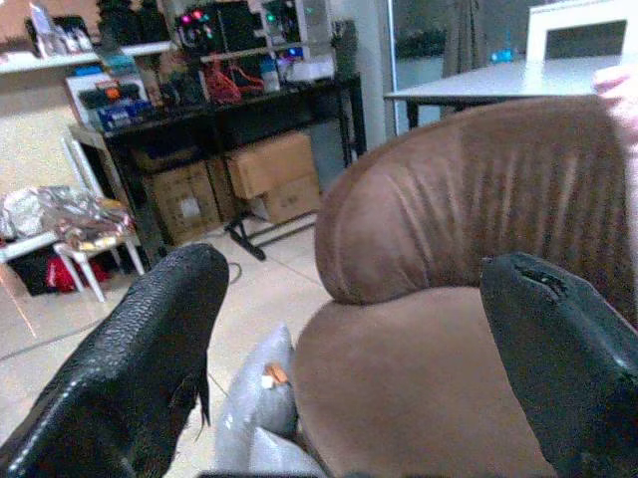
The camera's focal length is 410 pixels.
The surface at (539, 30) — depth? Reply in plain English.
Answer:
Estimated at 136.3 cm.
which is nearer, the surface at (345, 404) or the surface at (536, 29)
Reply in plain English.
Answer:
The surface at (345, 404), I think.
In three-dimensional space, how far apart are the surface at (225, 267) and the surface at (488, 431)? Reply in plain English.
Answer:
Best guess: 56.1 cm.
Is the distance from the camera to the surface at (329, 460) greater than the distance to the surface at (225, 267)? True or false?
Answer:
True
